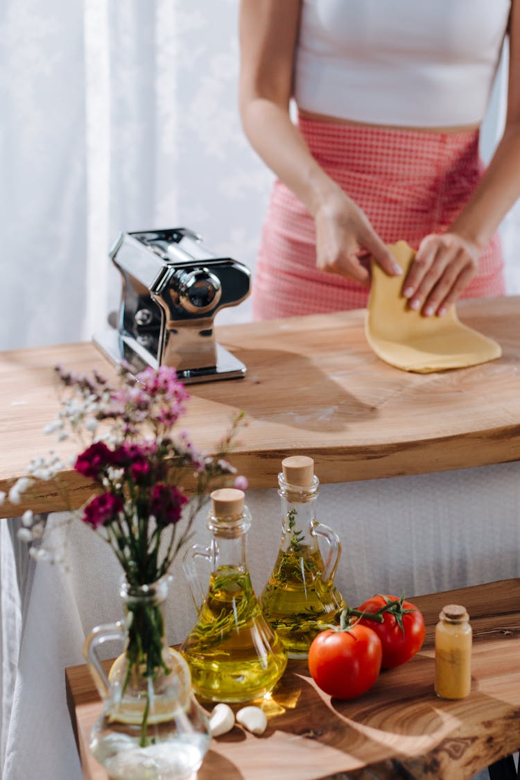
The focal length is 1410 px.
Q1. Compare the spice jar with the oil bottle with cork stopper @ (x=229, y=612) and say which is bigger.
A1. I think the oil bottle with cork stopper.

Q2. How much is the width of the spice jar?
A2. Something like 0.03 m.

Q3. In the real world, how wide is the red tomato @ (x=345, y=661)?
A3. 0.07 m, roughly.

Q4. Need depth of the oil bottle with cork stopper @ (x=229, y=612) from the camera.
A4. I'd say 1.23 m.

